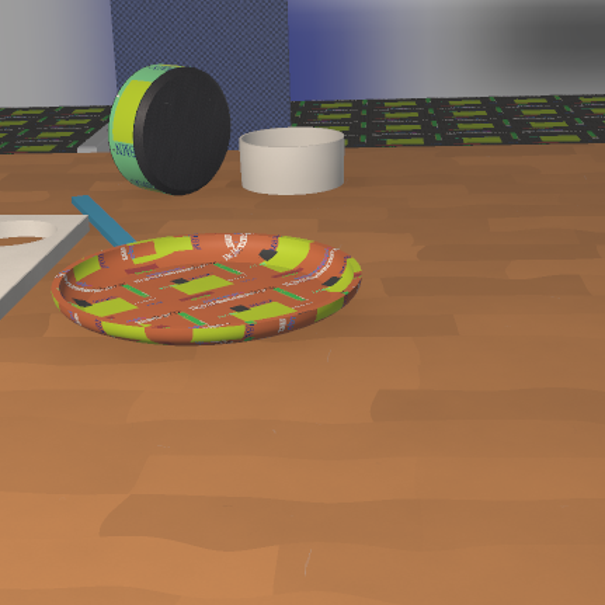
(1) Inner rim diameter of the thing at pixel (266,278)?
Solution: 14 cm.
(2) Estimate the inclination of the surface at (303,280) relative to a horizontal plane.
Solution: 1°.
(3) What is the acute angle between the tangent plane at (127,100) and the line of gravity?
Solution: 36°.
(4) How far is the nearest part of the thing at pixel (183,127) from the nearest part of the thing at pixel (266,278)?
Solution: 13 cm.
